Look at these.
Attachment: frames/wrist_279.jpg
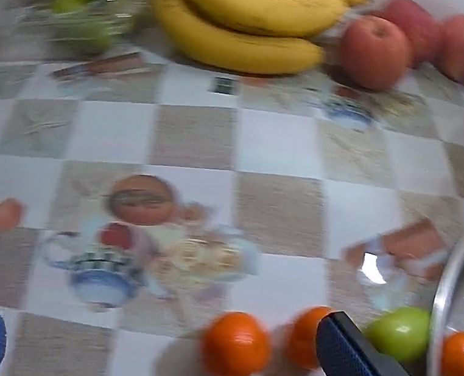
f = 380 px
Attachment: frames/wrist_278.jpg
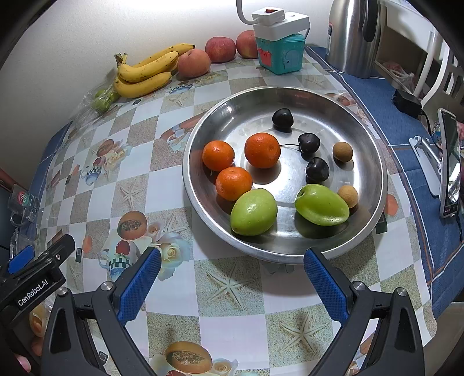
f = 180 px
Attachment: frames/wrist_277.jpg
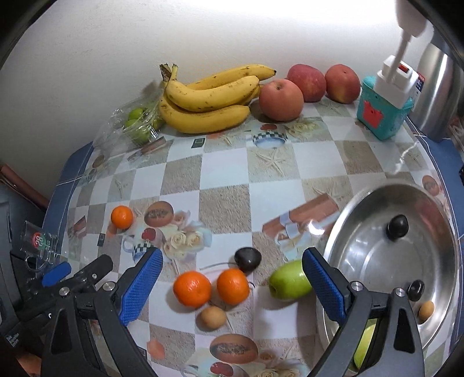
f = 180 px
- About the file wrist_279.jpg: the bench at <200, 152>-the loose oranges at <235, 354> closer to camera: The loose oranges.
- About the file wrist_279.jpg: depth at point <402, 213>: 27.3 centimeters.
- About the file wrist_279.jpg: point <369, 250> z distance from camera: 25.5 centimeters.
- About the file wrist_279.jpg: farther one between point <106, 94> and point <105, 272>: Point <106, 94>.
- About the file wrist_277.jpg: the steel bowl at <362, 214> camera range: 15.8 centimeters.
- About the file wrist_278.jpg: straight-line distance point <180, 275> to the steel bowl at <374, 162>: 25.3 centimeters.
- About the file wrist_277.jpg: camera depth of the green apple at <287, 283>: 13.7 centimeters.
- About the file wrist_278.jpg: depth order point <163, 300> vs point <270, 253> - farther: Point <163, 300>.
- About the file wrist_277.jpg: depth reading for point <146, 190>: 26.5 centimeters.
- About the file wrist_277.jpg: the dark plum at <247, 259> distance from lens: 16.8 centimeters.
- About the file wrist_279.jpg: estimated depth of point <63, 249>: 23.4 centimeters.
